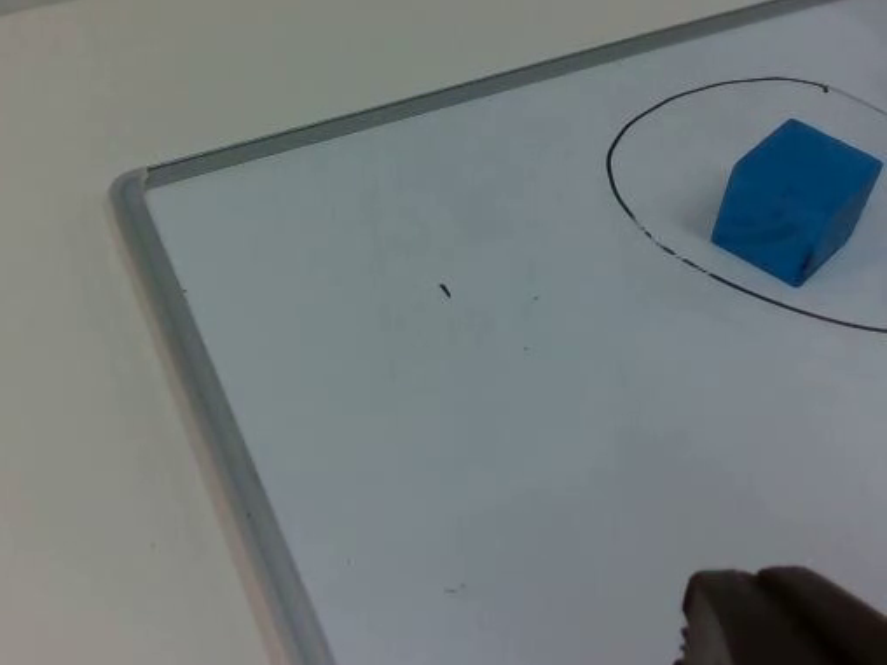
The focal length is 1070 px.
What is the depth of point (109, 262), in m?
0.548
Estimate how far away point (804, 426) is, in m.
0.467
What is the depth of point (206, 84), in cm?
65.0
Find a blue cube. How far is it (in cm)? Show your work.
Pixel: (795, 196)
Edge pixels: (760, 265), (825, 134)
Size in pixels = sqrt((825 - 760)**2 + (265 - 134)**2) = 146 px
Physical size ~ 6.8 cm
Distance = focal length * physical size / size in pixels = 1070 * 6.8 / 146 = 49.8 cm
